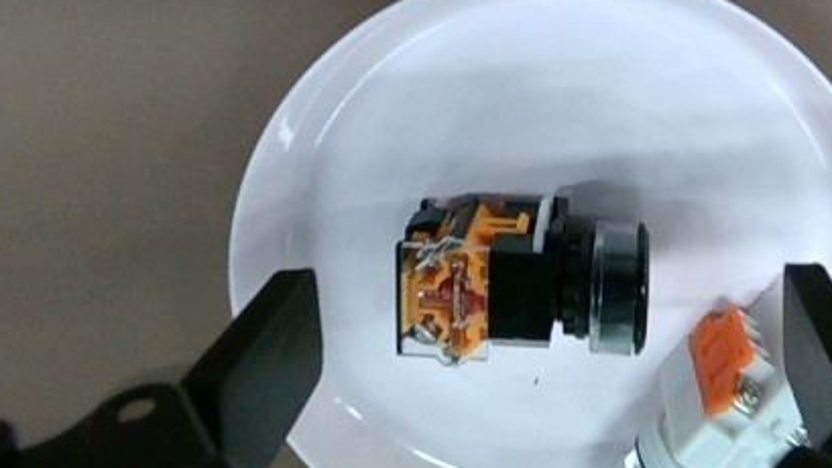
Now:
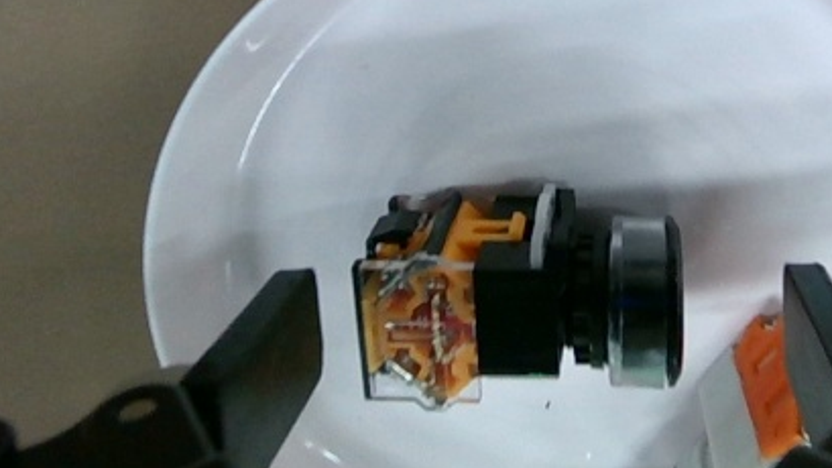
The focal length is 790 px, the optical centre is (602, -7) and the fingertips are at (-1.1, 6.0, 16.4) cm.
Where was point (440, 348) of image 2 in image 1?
[458, 316]
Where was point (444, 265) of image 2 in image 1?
[467, 247]
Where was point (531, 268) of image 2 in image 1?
[534, 252]
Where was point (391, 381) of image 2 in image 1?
[417, 342]
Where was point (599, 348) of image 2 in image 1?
[582, 321]
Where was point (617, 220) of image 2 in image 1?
[600, 224]
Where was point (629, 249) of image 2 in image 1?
[609, 246]
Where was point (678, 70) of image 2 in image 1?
[653, 106]
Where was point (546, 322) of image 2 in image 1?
[542, 296]
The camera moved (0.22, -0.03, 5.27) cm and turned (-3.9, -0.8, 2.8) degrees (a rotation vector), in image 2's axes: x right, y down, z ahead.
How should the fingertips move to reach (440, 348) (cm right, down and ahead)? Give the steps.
Match in image 1: (458, 316)
Lens distortion: small
Without the rotation = (458, 316) rotated by (3.9, 0.8, -2.8) degrees = (487, 260)
Parallax in y = 260 − 348 = -88 px
Pixels from centre = 260 − (-7) = 267 px
Depth = (focal length × move down − pixels from centre × move ahead) / parallax = (790 × (-0.03) − 267 × 5.27) / (-88) = (-23.7 − 1407.09) / (-88) = -1430.79 / (-88) = 16.3 cm
Right of the camera = (x − centre x) × depth / focal length = (440 − 602) × 16.3 / 790 = -3.3 cm
Down from the camera = (y − centre y) × depth / focal length = (348 − (-7)) × 16.3 / 790 = 7.3 cm
From the fingertips = (right, down, depth) − fingertips = (-3.3, 7.3, 16.3) − (-1.1, 6.0, 16.4) = (-2.2, 1.3, -0.1) cm
Would closing now pinch that exact spot? maybe
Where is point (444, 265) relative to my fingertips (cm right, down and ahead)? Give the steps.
Match in image 1: (467, 247)
Lens distortion: small
Without the rotation = (467, 247) rotated by (3.9, 0.8, -2.8) degrees = (492, 194)
Parallax in y = 194 − 265 = -71 px
Pixels from centre = 194 − (-7) = 201 px
Depth = (focal length × move down − pixels from centre × move ahead) / parallax = (790 × (-0.03) − 201 × 5.27) / (-71) = (-23.7 − 1059.27) / (-71) = -1082.97 / (-71) = 15.3 cm
Right of the camera = (x − centre x) × depth / focal length = (444 − 602) × 15.3 / 790 = -3.1 cm
Down from the camera = (y − centre y) × depth / focal length = (265 − (-7)) × 15.3 / 790 = 5.3 cm
From the fingertips = (right, down, depth) − fingertips = (-3.1, 5.3, 15.3) − (-1.1, 6.0, 16.4) = (-2.0, -0.7, -1.1) cm
Would closing now pinch that exact spot? yes
